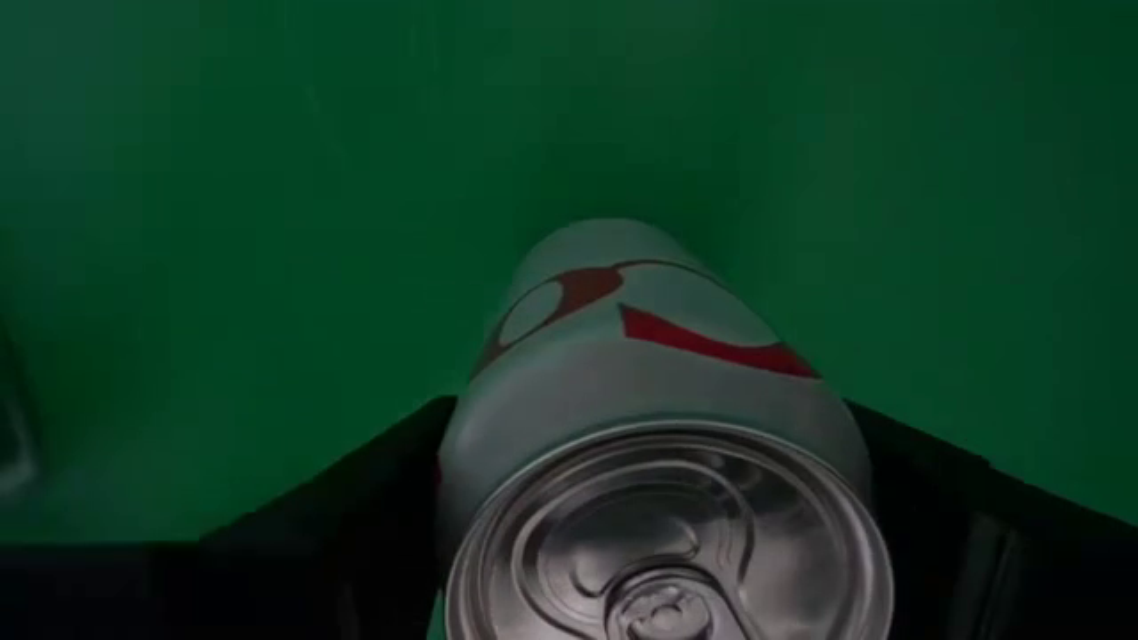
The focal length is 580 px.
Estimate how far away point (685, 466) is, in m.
0.070
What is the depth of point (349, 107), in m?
0.175
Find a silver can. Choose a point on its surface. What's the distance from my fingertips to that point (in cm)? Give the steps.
Where the fingertips would meet: at (626, 426), depth: about 11.0 cm
Silver can: at (653, 461), depth: about 6.9 cm
Ahead = object depth - fingertip depth = 6.9 - 11.0 = -4.1 cm
Right of the fingertips: about 0.0 cm
Down from the fingertips: about -0.3 cm
Total distance = sqrt(ahead^2 + right^2 + down^2) = sqrt((-4.1)^2 + 0.0^2 + (-0.3)^2) = 4.1 cm
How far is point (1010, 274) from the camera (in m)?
0.185
